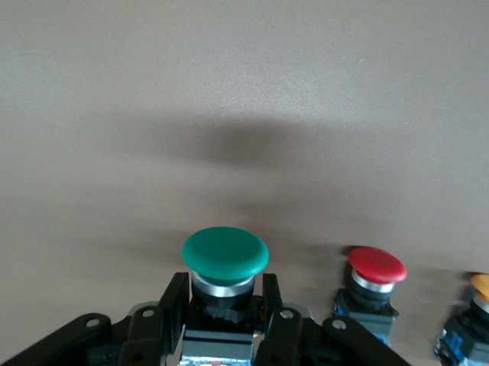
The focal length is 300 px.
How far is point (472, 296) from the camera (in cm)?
22.6
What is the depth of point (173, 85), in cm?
20.7
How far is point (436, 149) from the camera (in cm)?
20.7
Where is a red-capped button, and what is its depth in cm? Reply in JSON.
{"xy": [374, 264], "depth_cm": 20.3}
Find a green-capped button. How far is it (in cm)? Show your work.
Position in the image: (223, 253)
Endpoints: (182, 251), (268, 256)
Apparent size = sqrt((268 - 182)**2 + (256 - 251)**2) = 86 px
True size ~ 3.8 cm
Distance = focal length * true size / apparent size = 300 * 3.8 / 86 = 13.3 cm
